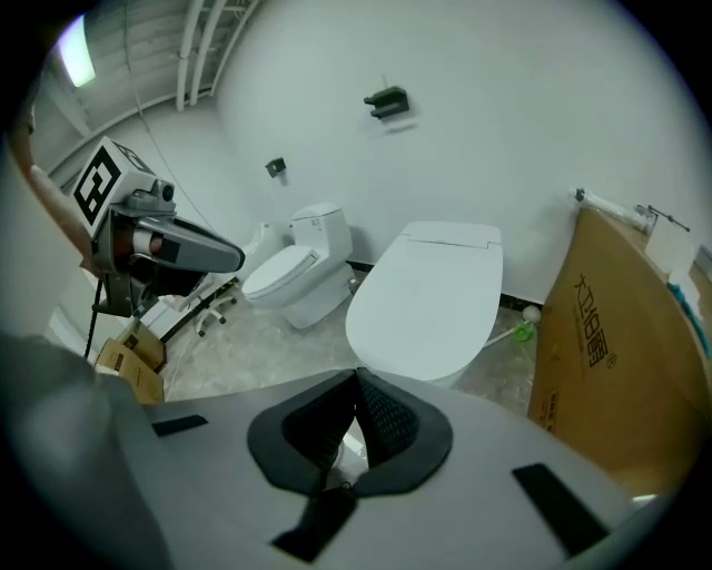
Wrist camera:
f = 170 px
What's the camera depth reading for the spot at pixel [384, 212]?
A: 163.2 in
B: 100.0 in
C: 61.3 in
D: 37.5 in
D
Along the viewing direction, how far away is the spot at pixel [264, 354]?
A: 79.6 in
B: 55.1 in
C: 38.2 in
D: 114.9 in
C
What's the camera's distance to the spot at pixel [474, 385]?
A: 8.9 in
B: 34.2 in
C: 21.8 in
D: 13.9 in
C
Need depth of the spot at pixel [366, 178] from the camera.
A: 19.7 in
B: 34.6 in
B
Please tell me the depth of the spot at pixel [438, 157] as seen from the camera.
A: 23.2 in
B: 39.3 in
A
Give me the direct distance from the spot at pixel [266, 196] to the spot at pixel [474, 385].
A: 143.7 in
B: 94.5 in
B
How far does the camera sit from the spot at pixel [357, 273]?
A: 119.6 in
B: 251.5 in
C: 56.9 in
C
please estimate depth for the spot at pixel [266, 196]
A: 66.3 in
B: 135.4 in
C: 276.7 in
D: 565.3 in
A
